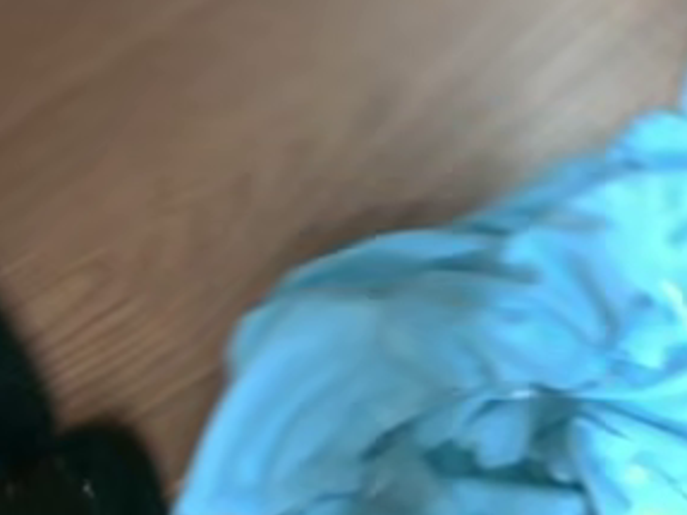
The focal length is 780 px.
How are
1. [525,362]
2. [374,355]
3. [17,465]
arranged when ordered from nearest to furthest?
[525,362]
[374,355]
[17,465]

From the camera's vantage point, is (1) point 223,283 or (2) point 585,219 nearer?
(2) point 585,219

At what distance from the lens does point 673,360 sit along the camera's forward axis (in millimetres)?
356

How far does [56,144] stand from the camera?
0.442 metres

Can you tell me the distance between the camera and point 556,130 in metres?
0.386

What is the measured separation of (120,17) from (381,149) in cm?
15.8

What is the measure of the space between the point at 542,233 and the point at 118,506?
0.255m

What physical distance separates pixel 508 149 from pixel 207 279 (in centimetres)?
17.4

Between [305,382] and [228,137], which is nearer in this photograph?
[305,382]

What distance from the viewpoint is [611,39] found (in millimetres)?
377

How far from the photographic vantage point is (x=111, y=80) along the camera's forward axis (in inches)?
17.07

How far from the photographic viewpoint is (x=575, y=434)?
1.162ft

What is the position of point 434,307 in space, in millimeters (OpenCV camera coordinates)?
(42, 23, 354)

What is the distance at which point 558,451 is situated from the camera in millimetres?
357

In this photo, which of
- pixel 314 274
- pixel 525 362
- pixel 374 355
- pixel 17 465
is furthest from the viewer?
pixel 17 465

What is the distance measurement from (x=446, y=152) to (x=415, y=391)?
0.402ft

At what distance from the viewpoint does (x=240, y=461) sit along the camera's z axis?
0.401 meters

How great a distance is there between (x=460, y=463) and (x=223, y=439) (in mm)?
117

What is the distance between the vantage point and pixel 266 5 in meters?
0.413

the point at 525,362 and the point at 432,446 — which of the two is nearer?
the point at 525,362

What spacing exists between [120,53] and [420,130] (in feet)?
0.545

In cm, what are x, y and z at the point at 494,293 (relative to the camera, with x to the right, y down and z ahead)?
(6.9, 1.6, 34.7)

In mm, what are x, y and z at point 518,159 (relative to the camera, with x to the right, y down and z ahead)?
(90, -50, 391)
